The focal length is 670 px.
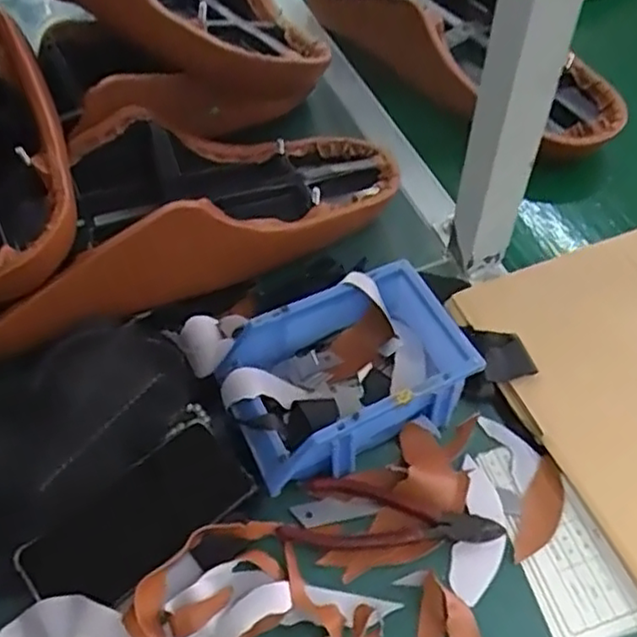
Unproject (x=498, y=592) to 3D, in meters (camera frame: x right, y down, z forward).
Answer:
(0.127, 0.195, 0.479)

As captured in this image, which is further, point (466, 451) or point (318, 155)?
point (318, 155)

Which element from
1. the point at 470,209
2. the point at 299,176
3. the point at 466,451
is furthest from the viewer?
the point at 299,176

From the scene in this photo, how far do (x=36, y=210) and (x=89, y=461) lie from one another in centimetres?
24.9

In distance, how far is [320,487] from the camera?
52.0cm

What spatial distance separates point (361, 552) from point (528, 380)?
20.2 centimetres

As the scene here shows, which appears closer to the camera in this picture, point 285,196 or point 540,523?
point 540,523

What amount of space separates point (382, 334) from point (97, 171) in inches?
12.77

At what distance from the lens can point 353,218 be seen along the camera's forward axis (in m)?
0.657

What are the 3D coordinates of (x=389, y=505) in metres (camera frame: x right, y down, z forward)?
(0.053, 0.142, 0.510)

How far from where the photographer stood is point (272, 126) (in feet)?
2.835

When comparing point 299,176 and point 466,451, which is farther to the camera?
point 299,176

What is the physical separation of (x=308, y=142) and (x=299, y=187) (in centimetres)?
9.3

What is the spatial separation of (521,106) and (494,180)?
0.071m

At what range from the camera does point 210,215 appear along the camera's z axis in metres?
0.551

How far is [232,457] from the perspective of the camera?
21.65 inches

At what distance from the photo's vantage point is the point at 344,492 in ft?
1.702

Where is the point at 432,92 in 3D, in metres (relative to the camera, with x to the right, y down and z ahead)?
(0.144, -0.284, 0.848)

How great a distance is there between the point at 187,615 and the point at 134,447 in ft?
0.432

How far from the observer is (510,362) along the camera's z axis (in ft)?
1.884

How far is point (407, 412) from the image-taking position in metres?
0.509

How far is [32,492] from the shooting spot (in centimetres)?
47.9

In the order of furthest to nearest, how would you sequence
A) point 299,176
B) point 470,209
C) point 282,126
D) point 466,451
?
point 282,126, point 299,176, point 470,209, point 466,451
